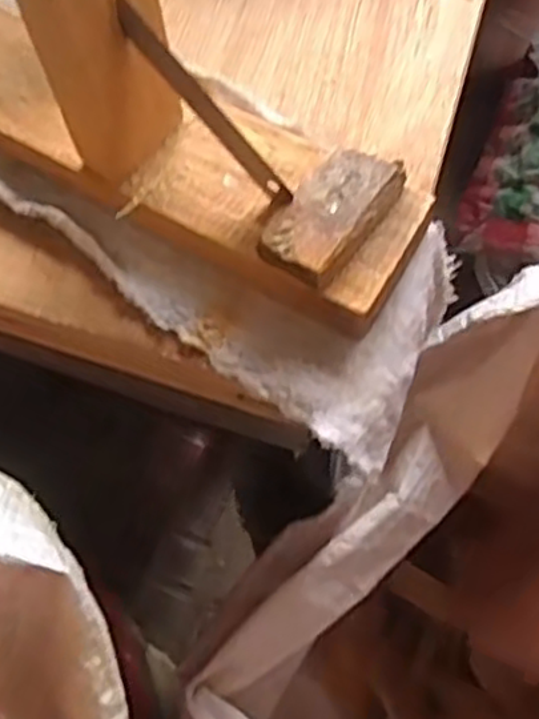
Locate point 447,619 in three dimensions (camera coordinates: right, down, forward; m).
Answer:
(0.116, 0.166, 0.605)

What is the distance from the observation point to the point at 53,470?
0.730 m

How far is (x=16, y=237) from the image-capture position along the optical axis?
33.0 centimetres

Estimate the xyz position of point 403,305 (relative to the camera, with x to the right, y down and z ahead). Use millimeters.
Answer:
(49, -21, 311)

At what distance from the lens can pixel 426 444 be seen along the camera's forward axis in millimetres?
447

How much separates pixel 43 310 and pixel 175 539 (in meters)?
0.462

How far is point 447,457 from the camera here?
45.6 centimetres

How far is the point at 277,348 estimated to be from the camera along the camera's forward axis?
30.4cm

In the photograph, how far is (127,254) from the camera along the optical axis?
0.321 metres

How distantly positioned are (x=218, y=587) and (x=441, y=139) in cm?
49.8

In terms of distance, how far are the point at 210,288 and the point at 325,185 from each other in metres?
0.058

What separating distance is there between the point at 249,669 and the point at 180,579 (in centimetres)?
30.8

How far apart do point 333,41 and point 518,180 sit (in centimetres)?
44.9

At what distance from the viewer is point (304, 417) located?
29.5cm

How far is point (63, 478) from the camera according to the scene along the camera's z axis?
2.404 feet

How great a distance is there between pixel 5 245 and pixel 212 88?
0.366ft

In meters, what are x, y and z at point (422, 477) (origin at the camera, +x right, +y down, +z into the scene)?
(0.075, 0.055, 0.443)

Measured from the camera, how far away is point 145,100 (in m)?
0.295
